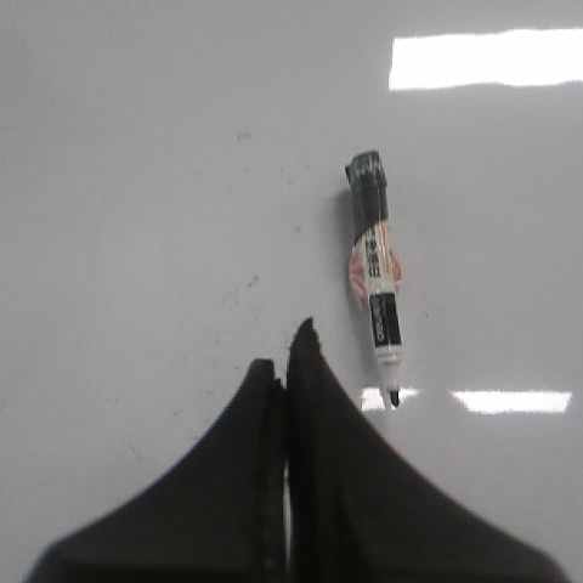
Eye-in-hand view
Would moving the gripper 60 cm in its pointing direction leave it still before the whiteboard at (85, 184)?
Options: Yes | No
No
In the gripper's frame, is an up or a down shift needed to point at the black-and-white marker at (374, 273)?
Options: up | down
down
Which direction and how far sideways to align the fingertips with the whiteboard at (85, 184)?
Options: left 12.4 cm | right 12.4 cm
left 12.4 cm
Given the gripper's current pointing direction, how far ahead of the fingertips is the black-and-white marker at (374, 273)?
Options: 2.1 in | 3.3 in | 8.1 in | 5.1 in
8.1 in
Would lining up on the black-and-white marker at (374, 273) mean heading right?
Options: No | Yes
Yes
